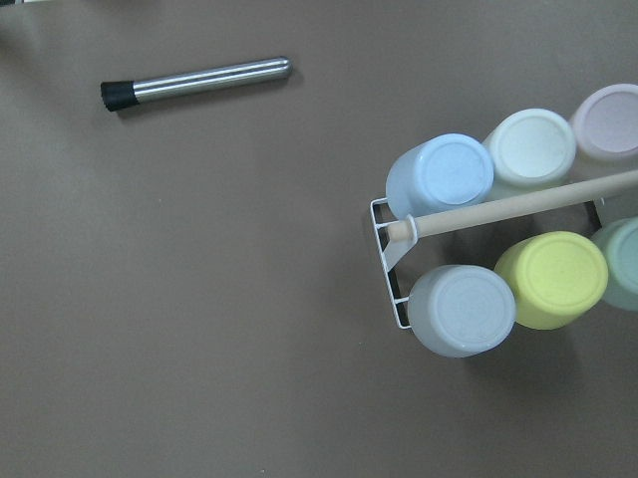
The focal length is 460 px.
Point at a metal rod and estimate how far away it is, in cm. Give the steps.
Position in the image: (193, 81)
Endpoints: (102, 97), (291, 71)
Apparent size = √((291 − 102)² + (97 − 71)²) = 191 px
Physical size ≈ 20.6 cm
Depth = focal length × physical size ÷ apparent size = 460 × 20.6 ÷ 191 = 49.6 cm
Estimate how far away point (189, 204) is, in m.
0.497
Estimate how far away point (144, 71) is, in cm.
53.1
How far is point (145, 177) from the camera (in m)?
0.506
